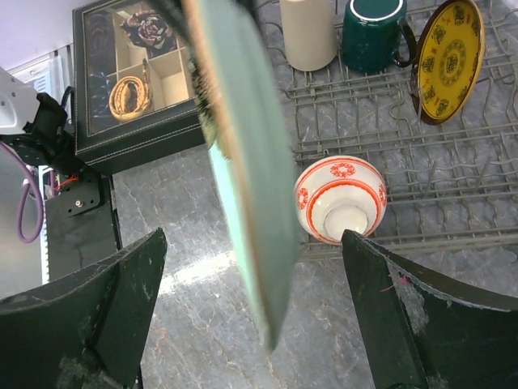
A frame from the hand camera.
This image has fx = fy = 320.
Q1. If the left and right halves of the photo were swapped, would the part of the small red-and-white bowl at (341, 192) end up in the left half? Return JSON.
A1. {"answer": "yes"}

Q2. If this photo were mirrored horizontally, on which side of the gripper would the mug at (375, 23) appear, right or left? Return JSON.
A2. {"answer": "left"}

